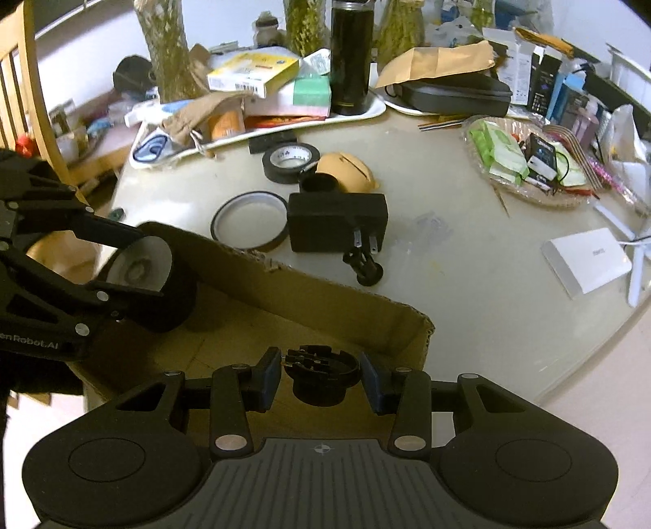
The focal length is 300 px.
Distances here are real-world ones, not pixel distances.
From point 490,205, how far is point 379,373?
1.098 ft

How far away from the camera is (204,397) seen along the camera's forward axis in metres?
0.09

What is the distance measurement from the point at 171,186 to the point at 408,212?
313 mm

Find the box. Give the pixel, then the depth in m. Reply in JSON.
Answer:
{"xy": [326, 301], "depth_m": 0.204}

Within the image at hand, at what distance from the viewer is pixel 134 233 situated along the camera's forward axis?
0.19m

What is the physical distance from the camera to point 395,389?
0.302 ft

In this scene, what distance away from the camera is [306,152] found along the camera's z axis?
0.37 meters

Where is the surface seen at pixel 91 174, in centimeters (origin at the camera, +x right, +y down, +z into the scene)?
(-64.6, -30.3, 63.5)

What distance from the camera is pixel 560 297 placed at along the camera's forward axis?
0.26 m

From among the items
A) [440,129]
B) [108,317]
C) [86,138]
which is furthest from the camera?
[86,138]

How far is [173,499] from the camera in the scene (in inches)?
1.48

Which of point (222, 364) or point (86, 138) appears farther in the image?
point (86, 138)

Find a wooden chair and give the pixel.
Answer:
(25, 81)

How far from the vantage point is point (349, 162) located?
31.4 cm

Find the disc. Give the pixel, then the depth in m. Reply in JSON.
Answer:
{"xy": [171, 301], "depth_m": 0.175}

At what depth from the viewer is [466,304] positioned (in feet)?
0.86

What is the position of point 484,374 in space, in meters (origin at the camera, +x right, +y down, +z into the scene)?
(0.139, 0.078, 0.226)

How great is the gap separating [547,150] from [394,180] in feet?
0.88

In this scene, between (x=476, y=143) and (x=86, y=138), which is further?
(x=86, y=138)

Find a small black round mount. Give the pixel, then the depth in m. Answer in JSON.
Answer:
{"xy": [322, 362], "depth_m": 0.135}

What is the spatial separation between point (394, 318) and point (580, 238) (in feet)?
1.02
